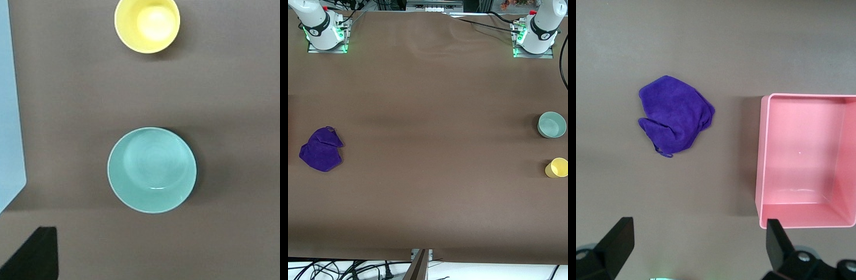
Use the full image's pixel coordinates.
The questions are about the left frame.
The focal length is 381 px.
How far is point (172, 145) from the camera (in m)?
0.555
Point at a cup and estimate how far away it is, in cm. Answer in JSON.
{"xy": [147, 19], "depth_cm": 52.0}
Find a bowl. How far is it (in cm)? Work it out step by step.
Position in the image: (153, 170)
Endpoints: (120, 138), (183, 201)
Span in pixels = √((183 − 120)² + (201 − 138)²) = 89 px
Real span ≈ 12.6 cm
Depth = focal length × real span / span in pixels = 381 × 12.6 / 89 = 53.9 cm
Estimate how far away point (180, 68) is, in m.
0.534
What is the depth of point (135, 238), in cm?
58.2
